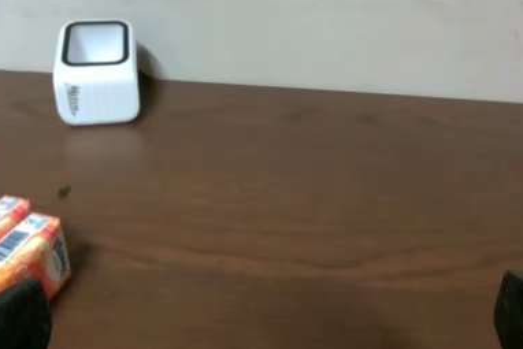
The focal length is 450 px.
Figure out whether the scanner at 95,71 lies left or right of the hand.
1) left 2) right

1)

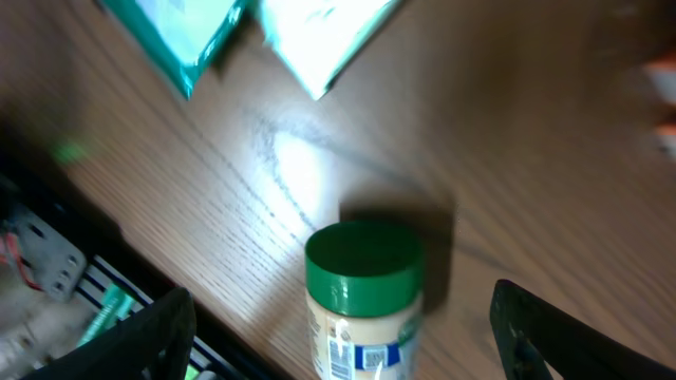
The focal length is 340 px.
Figure out whether the jar at 363,285 lies left or right of the hand.
1) left 2) right

2)

